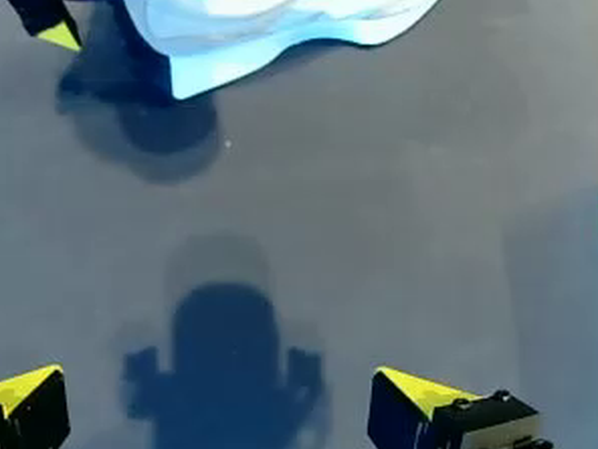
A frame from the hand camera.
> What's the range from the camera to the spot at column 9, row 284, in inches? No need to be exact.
Somewhere near 10 in.
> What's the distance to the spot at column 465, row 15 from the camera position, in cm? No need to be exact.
About 33 cm from the camera.
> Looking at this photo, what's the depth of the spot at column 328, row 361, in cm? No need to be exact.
About 28 cm from the camera.
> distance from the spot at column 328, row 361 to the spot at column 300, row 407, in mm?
37 mm
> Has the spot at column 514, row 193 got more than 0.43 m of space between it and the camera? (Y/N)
N
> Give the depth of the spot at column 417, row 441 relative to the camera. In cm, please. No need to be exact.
9 cm.
